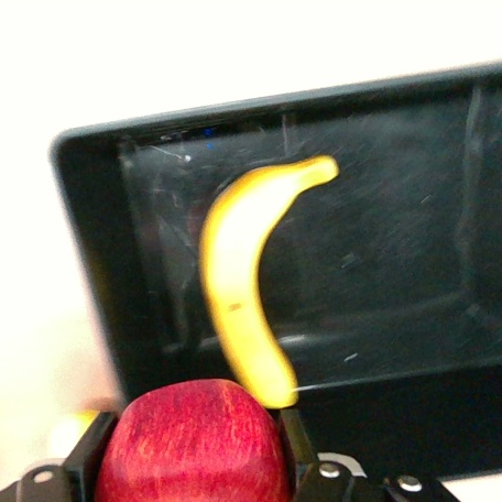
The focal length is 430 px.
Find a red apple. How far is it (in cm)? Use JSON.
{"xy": [195, 457], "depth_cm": 12.0}
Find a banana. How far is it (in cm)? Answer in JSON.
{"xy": [247, 211], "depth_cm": 28.5}
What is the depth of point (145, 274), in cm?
31.7
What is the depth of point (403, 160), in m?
0.29
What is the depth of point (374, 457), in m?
0.29
